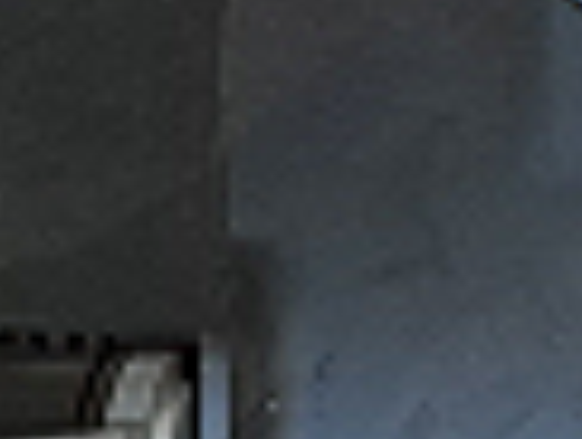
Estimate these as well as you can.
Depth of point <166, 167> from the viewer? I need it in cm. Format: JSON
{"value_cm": 45.7}
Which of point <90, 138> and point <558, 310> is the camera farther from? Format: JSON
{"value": "point <90, 138>"}
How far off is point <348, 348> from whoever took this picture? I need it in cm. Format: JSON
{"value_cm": 39.2}
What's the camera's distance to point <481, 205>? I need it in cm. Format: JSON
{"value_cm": 40.5}
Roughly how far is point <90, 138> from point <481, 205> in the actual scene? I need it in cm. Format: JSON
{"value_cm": 20.8}
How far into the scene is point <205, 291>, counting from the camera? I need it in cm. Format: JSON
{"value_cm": 42.1}
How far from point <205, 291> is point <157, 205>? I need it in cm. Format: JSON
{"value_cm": 6.0}
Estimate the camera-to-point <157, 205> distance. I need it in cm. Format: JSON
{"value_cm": 44.9}
